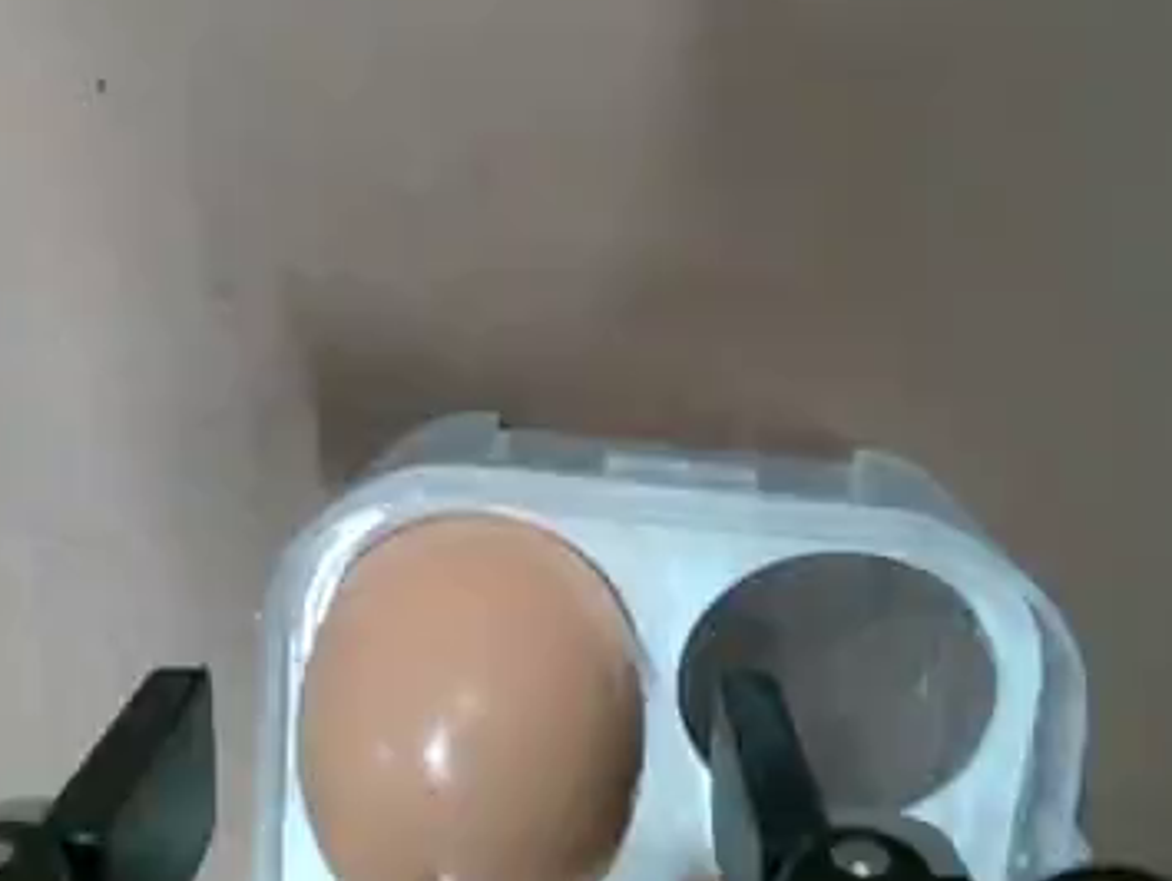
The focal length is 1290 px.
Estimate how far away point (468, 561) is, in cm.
14.3
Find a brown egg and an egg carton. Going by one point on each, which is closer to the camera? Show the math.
Brown egg: pixel (468, 687), depth ≈ 13.4 cm
Egg carton: pixel (710, 548), depth ≈ 15.6 cm
Compare the depths: 13.4 < 15.6
Closer to the camera: brown egg
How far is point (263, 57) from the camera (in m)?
0.183
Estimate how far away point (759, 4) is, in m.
0.176
